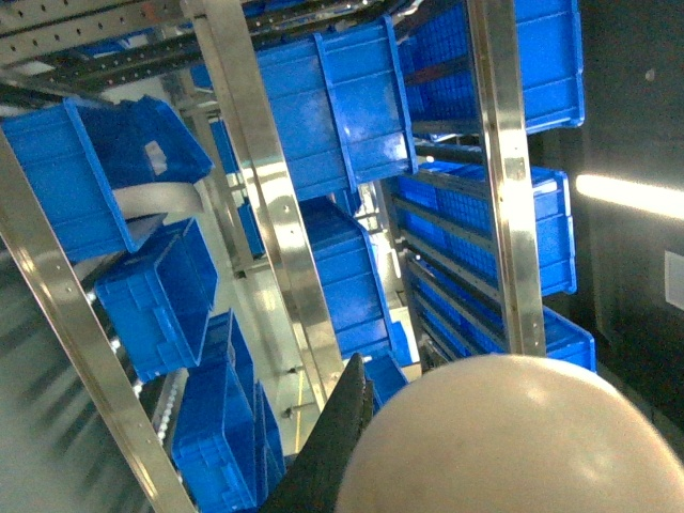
The Euclidean distance from the tray near (358, 286) to pixel (450, 368) measures 101.7 centimetres.
The distance separating pixel (405, 415) and pixel (52, 282) is roughly 113.1 centimetres.
The tray near (358, 286) sits 109.8 centimetres from the camera.
